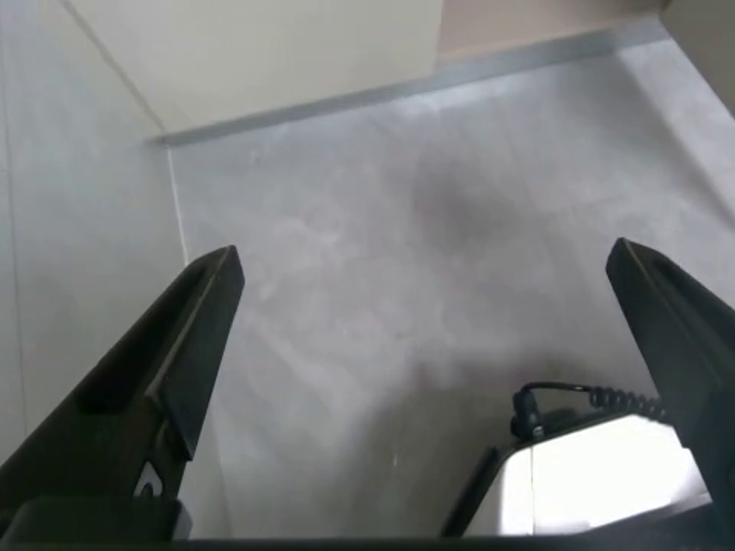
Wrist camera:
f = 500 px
Please tell me the depth of the surface at x=559, y=104 as seen from the camera. A rough figure will do.
822 millimeters
Estimate the distance between the camera and the surface at x=209, y=294. A rough figure will do.
115 millimeters
How far away from the viewer does the surface at x=80, y=143 sit? A rough figure will do.
501 millimeters
Find the distance between the surface at x=241, y=43 and the camera. A rough figure will do.
576 millimeters
What is the direct line distance between the surface at x=11, y=250 and the surface at x=241, y=43? A rough figure will do.
343 millimeters
How far does the surface at x=251, y=386 lie from the point of view of this shot? A rough figure will do.
716 millimeters
Tell me how far into the scene the surface at x=706, y=421 sits, measured from the camera. A rough figure will do.
88 millimeters
What's the distance to the surface at x=11, y=250 from the camera position? A rough figure will do.
367 millimeters
